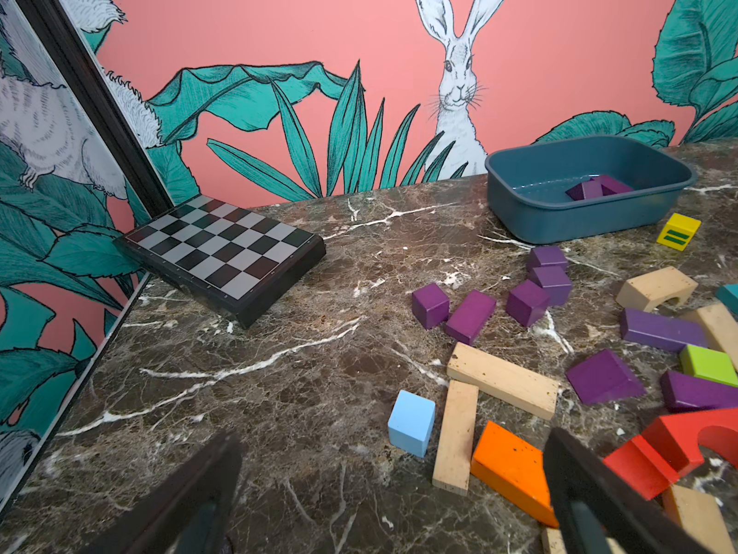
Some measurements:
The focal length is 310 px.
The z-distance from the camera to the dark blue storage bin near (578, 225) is 373 mm.
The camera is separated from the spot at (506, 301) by 321 mm.
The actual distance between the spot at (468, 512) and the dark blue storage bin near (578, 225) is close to 331 mm.
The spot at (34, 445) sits 340 mm from the camera.
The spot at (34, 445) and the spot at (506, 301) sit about 501 mm from each other.
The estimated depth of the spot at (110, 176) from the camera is 489 mm.
